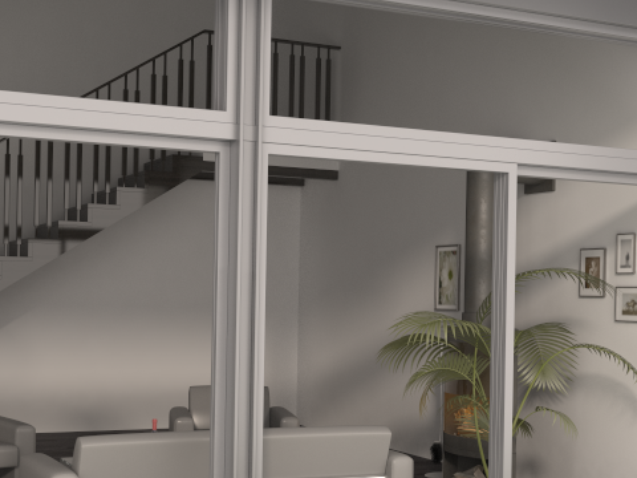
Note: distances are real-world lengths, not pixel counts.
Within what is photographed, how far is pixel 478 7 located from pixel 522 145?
31.4 inches

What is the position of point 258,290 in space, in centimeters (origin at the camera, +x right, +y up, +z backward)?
(-30, -25, -585)

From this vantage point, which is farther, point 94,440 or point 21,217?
point 21,217

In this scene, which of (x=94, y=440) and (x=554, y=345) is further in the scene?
(x=554, y=345)

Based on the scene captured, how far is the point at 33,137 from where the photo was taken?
18.2 feet

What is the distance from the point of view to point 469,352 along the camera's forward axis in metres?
8.62

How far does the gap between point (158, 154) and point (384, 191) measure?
267 cm

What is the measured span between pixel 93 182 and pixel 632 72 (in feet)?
17.9

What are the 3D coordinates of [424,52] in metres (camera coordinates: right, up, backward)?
(0.98, 1.71, -10.90)

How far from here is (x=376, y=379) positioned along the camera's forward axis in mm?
11513

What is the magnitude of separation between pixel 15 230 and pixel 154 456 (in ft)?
21.1

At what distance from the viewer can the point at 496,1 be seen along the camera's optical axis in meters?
6.49

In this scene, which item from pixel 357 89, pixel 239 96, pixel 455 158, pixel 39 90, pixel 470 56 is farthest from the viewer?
pixel 39 90

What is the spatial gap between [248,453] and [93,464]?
32.7 inches

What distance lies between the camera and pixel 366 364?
38.4 ft

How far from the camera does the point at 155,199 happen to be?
1269 cm

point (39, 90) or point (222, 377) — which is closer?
point (222, 377)

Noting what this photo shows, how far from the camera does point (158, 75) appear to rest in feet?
45.3

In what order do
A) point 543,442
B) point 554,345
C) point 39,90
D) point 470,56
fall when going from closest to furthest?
point 554,345 < point 543,442 < point 470,56 < point 39,90

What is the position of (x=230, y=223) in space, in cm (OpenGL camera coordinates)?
(-44, 7, -592)

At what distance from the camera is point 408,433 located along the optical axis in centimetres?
1089

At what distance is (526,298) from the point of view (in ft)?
30.3

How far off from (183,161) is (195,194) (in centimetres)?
112
